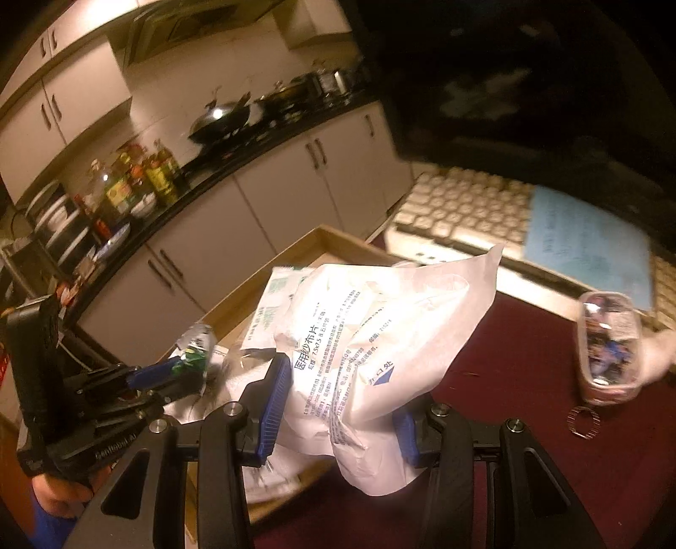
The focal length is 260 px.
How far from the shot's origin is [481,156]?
0.816 ft

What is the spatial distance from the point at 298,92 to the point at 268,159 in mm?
541

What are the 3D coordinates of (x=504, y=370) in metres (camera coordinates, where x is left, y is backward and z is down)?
(-0.136, -0.168, 0.063)

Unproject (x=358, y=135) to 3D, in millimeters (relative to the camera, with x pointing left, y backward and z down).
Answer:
(-123, -1106, -768)

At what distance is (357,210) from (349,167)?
235 millimetres

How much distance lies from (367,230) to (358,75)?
1129mm

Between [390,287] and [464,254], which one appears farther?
[464,254]

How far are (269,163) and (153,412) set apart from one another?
928 mm

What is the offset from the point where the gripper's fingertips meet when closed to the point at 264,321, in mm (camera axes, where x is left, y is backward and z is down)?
(63, -95, -10)

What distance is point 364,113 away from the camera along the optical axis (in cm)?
107.2

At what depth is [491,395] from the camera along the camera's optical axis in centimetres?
16.0

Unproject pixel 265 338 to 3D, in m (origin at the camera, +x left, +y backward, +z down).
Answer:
(0.056, -0.206, 0.038)

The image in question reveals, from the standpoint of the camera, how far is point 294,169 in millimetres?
945

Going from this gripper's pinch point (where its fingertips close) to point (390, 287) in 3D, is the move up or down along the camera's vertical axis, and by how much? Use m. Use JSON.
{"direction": "up", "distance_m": 0.038}

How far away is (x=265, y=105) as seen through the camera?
101.6 cm

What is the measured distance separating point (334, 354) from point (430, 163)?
1.053ft

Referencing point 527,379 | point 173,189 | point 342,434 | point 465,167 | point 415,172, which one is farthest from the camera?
point 415,172

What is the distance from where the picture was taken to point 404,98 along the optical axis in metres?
0.252

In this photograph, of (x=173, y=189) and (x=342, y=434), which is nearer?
(x=342, y=434)

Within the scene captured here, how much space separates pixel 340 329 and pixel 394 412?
0.136ft

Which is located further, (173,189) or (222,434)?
(173,189)

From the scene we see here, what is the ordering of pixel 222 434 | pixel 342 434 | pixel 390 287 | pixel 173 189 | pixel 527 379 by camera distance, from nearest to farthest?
pixel 222 434
pixel 342 434
pixel 390 287
pixel 527 379
pixel 173 189

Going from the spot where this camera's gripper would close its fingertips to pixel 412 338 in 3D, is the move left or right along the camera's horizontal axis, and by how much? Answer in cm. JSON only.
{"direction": "right", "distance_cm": 2.5}

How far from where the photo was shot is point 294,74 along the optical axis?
3.815 ft

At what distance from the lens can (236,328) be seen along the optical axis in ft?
0.923

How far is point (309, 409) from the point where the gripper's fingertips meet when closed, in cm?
3.6

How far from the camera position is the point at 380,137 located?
3.969 feet
